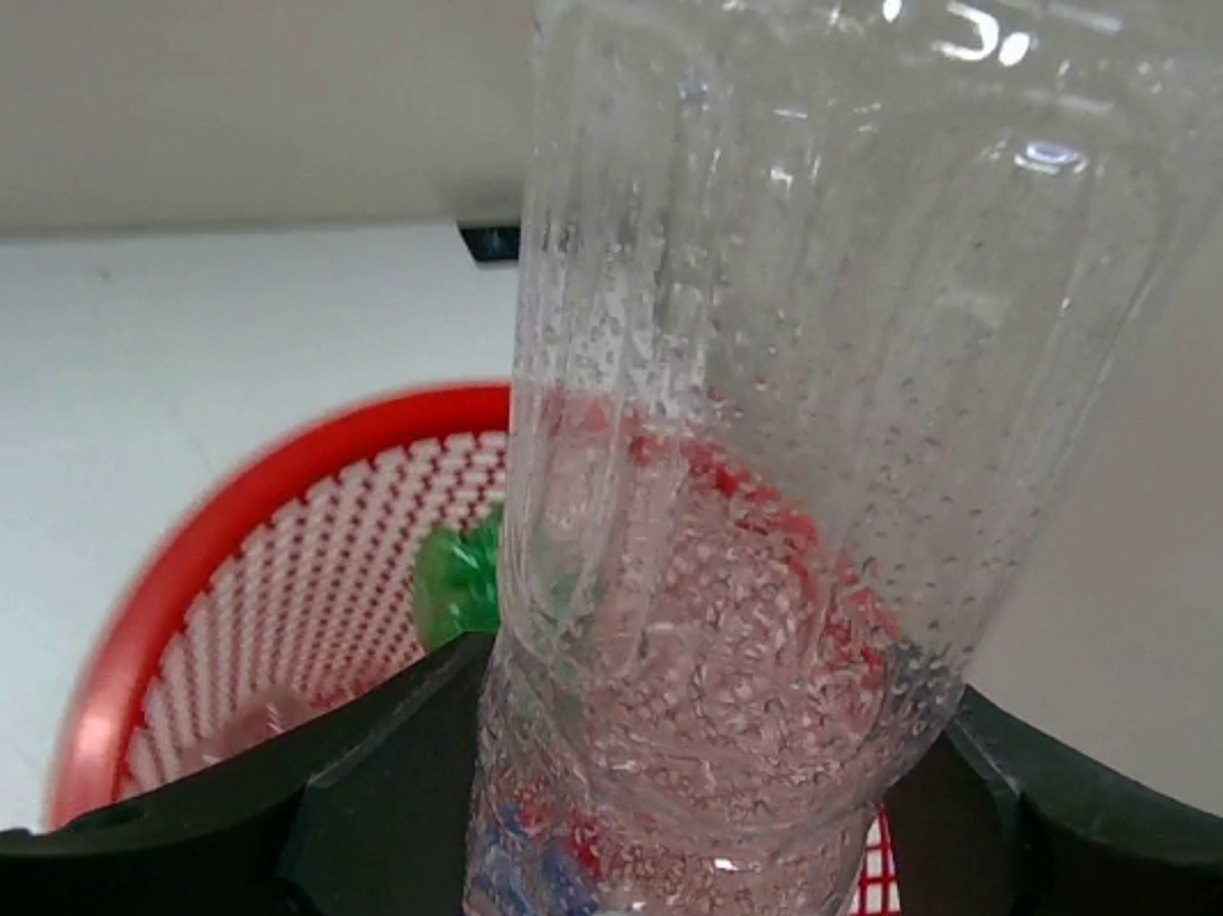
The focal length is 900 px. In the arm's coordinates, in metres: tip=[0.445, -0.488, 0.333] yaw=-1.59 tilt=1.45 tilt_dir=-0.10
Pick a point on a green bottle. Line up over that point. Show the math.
Green bottle: at (455, 593)
Going straight down, the gripper lands at: (266, 914)
Gap right in the picture: about 0.008 m
Gap up in the picture: about 0.086 m
Picture right, in the arm's axes = (cos(yaw), sin(yaw)) = (cos(-1.59), sin(-1.59)) = (-0.019, -1.000)
Picture up, in the arm's axes = (-sin(yaw), cos(yaw)) = (1.000, -0.019)
Move = gap right * picture right + gap up * picture up = 0.008 * (-0.019, -1.000) + 0.086 * (1.000, -0.019) = (0.086, -0.010) m
Goal = tip + move = (0.445, -0.488) + (0.086, -0.010) = (0.531, -0.498) m
Distance to move = sqrt(0.086^2 + (-0.010)^2) = 0.087 m
Lined up already (within 0.02 m)? 0.087 >= 0.02, so no
